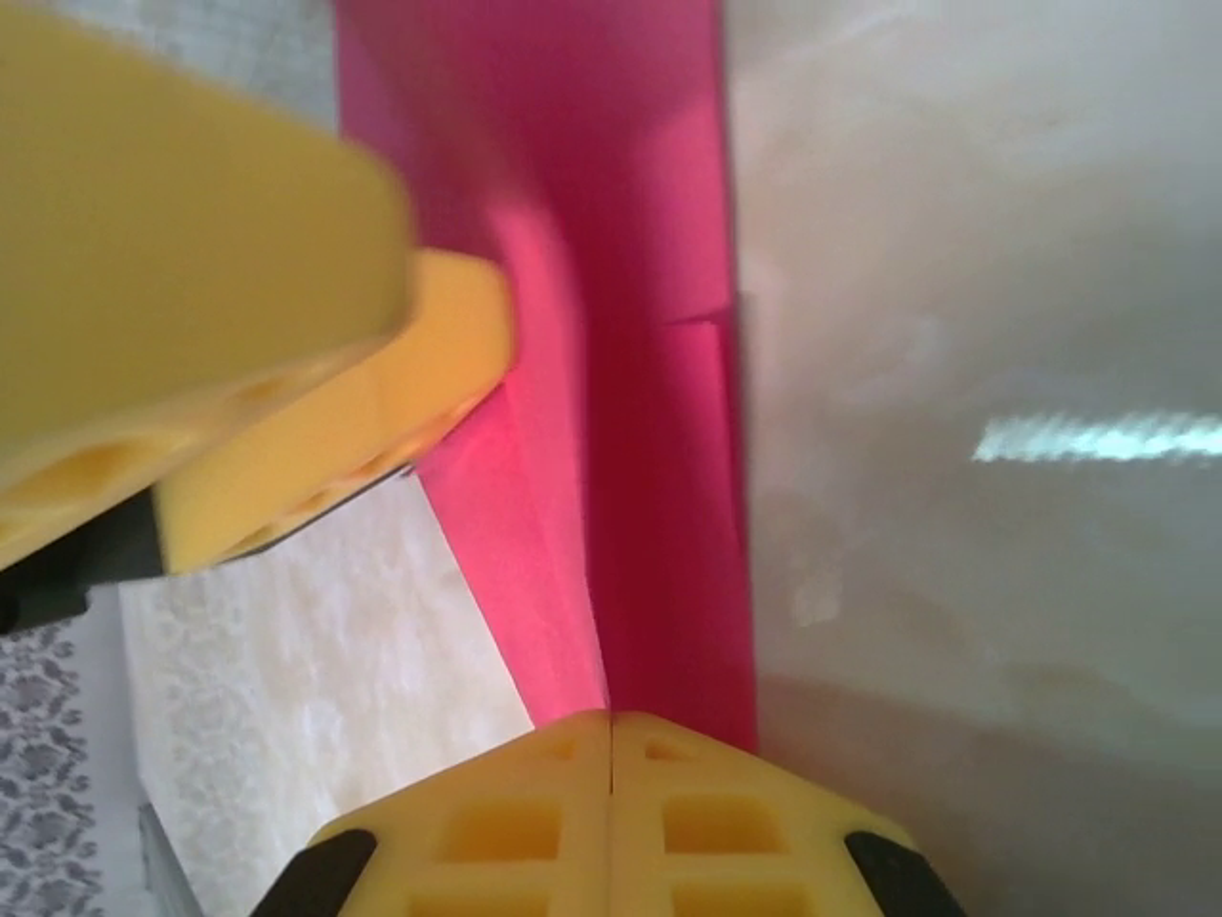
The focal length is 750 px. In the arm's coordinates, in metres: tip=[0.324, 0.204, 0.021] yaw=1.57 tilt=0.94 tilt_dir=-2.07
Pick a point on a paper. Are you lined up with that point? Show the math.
Paper: pixel (650, 381)
Where the gripper would land if it went straight down: (685, 725)
Error right in the image ≈ -0.001 m
Error up in the image ≈ 0.046 m
Image right, in the arm's axes = (cos(yaw), sin(yaw)) = (cos(1.57), sin(1.57)) = (0.001, 1.000)
Image up, in the arm's axes = (-sin(yaw), cos(yaw)) = (-1.000, 0.001)
Move = error right × image right + error up × image up = -0.001 × (0.001, 1.000) + 0.046 × (-1.000, 0.001) = (-0.046, -0.001) m
Target = tip + move = (0.324, 0.204) + (-0.046, -0.001) = (0.278, 0.203) m
Length of the move = √((-0.046)² + (-0.001)²) = 0.046 m
Lined up (within 0.02 m)? 0.046 ≥ 0.02, so no
